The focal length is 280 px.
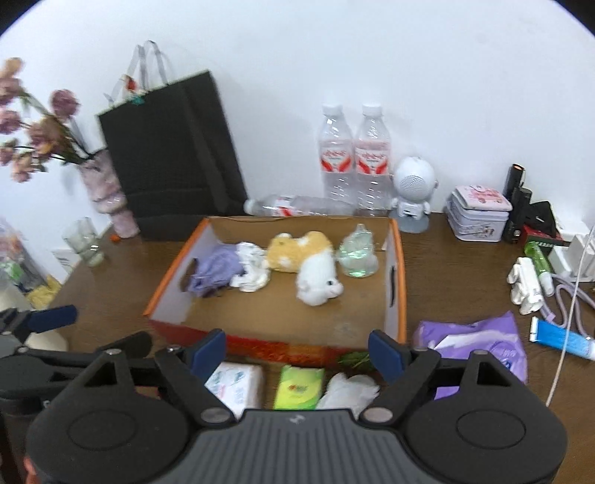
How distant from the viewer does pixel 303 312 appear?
15.32 inches

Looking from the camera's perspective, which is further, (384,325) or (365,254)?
(365,254)

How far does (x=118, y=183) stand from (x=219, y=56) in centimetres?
36.0

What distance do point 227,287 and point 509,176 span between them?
23.06 inches

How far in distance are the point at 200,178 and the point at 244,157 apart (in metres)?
0.13

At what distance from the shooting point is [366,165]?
1.435 feet

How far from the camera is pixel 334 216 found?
1.414 feet

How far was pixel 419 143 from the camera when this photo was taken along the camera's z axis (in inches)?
17.16

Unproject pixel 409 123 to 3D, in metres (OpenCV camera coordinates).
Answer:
(0.194, -0.257, 0.414)

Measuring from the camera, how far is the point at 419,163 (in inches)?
16.57

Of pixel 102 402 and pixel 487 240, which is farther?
pixel 487 240

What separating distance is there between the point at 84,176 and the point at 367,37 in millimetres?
656

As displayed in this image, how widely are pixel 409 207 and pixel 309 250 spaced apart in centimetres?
22.0

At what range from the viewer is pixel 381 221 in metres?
0.41

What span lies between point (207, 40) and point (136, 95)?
0.17m

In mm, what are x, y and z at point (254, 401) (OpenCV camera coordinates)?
(-49, 144, 272)

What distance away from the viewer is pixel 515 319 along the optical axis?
32.0cm

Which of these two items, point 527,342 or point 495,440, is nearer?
point 495,440

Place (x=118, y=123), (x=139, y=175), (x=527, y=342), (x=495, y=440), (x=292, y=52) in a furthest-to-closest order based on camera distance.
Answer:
(x=139, y=175) → (x=118, y=123) → (x=292, y=52) → (x=527, y=342) → (x=495, y=440)

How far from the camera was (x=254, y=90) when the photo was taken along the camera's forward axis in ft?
1.40

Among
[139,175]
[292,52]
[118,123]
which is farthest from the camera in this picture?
[139,175]

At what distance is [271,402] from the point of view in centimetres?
30.2

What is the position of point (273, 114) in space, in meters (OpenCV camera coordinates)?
(-0.049, -0.287, 0.456)
